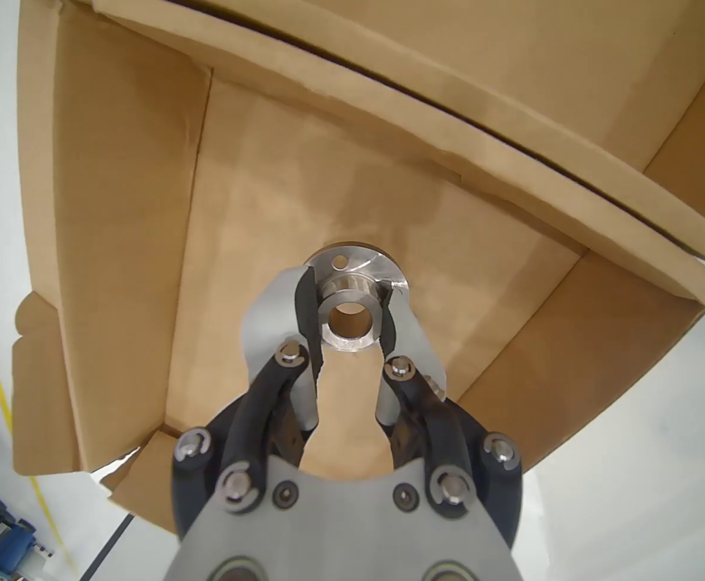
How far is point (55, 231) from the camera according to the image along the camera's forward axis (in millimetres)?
110

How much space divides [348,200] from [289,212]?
34 millimetres

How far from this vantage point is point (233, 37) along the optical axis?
0.071 metres

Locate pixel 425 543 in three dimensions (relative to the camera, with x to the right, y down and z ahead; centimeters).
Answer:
(1.4, 4.8, 5.1)

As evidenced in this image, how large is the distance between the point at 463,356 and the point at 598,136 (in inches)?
4.88

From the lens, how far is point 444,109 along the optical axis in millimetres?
74

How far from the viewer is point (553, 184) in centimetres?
7.4

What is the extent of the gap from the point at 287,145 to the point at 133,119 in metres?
0.066

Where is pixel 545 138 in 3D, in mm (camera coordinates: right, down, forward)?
(48, -38, 70)

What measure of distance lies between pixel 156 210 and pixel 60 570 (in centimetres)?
489.4

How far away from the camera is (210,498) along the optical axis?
0.197 feet

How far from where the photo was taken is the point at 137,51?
101mm

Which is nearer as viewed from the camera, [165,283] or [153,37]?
[153,37]

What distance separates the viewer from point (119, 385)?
0.185 metres

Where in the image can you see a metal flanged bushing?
[351, 313]

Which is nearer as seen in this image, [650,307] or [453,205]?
[650,307]

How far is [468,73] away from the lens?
0.117 m

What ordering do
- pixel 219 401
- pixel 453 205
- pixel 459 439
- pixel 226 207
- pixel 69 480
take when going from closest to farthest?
pixel 459 439
pixel 453 205
pixel 226 207
pixel 219 401
pixel 69 480
